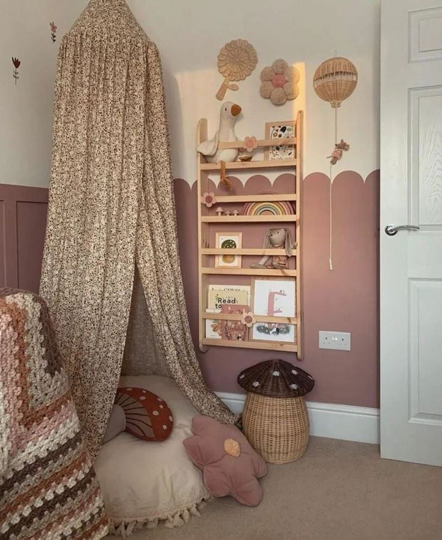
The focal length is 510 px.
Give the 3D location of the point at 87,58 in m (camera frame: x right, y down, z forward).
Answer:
(-0.56, -0.90, 2.15)

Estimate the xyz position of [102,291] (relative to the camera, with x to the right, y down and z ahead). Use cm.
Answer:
(-48, 9, 206)

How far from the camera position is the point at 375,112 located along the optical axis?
242 centimetres

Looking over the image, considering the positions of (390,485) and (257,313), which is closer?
(390,485)

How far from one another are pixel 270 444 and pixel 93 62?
1862 millimetres

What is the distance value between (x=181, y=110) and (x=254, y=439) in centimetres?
174

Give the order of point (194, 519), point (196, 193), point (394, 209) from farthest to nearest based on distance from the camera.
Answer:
point (196, 193) > point (394, 209) > point (194, 519)

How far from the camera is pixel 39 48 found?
2391mm

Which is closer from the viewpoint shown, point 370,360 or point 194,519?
point 194,519

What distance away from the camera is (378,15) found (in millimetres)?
2377

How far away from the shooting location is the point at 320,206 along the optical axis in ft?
8.29

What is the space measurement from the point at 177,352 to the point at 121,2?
162 cm

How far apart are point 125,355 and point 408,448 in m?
1.42

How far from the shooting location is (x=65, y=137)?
214cm

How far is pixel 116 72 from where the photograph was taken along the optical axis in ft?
7.04

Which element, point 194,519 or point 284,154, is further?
point 284,154

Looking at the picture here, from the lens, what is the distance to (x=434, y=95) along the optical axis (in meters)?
2.19

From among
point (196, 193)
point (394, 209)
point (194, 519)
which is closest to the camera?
point (194, 519)

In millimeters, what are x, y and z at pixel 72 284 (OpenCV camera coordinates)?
(-601, 59, 2057)

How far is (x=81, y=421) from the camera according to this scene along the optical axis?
1962 mm

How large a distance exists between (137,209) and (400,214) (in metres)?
1.16

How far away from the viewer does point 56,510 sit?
119cm

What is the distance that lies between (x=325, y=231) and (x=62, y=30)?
1673 millimetres
